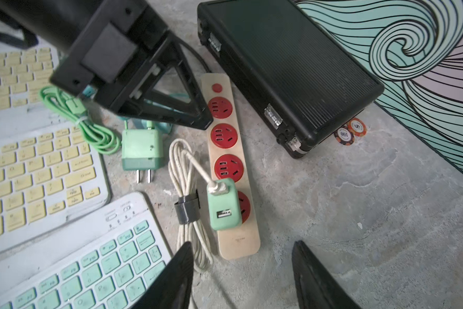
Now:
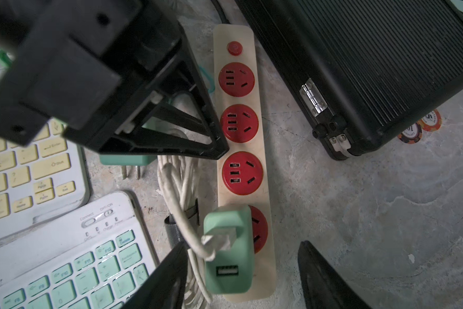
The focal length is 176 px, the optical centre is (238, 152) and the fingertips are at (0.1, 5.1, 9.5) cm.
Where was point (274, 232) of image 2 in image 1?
[256, 213]
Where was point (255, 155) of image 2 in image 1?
[236, 156]
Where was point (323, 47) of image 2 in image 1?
[274, 83]
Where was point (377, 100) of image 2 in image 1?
[311, 113]
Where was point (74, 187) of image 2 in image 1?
[99, 191]
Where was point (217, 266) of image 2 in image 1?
[217, 211]
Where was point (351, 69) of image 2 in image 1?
[293, 96]
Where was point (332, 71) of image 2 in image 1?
[281, 97]
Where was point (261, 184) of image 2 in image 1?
[243, 175]
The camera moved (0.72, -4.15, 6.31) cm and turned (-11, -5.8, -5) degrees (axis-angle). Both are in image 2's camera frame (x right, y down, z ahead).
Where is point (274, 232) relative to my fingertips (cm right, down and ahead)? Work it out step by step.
Match in image 1: (256, 213)
Lens distortion: small
Corrected for the turn = (256, 213) rotated by (11, 5.8, 5) degrees = (269, 180)
Disparity in y = 180 - 232 = -52 px
Pixels from centre = 180 - 152 = 28 px
Depth = (focal length * move down - pixels from centre * move ahead) / disparity = (176 * (-4.15) - 28 * 6.31) / (-52) = (-730.4 - 176.68) / (-52) = -907.08 / (-52) = 17.4 cm
Right of the camera ~ 3.6 cm
Down from the camera ~ 7.4 cm
From the fingertips = (right, down, depth) - fingertips = (3.6, 7.4, 17.4) - (0.1, 5.1, 9.5) = (3.5, 2.3, 7.9) cm
If I closed now, would that point be between the fingertips? no
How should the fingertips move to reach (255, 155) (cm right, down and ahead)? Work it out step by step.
Match in image 1: (236, 156)
Lens distortion: small
Corrected for the turn = (236, 156) rotated by (11, 5.8, 5) degrees = (255, 122)
Disparity in y = 122 - 155 = -33 px
Pixels from centre = 122 - 152 = -30 px
Depth = (focal length * move down - pixels from centre * move ahead) / disparity = (176 * (-4.15) - (-30) * 6.31) / (-33) = (-730.4 - (-189.3)) / (-33) = -541.1 / (-33) = 16.4 cm
Right of the camera = (x - centre x) * depth / focal length = (255 - 238) * 16.4 / 176 = 1.6 cm
Down from the camera = (y - centre y) * depth / focal length = (155 - 152) * 16.4 / 176 = 0.3 cm
From the fingertips = (right, down, depth) - fingertips = (1.6, 0.3, 16.4) - (0.1, 5.1, 9.5) = (1.5, -4.8, 6.9) cm
If I closed now, would that point be between the fingertips? no
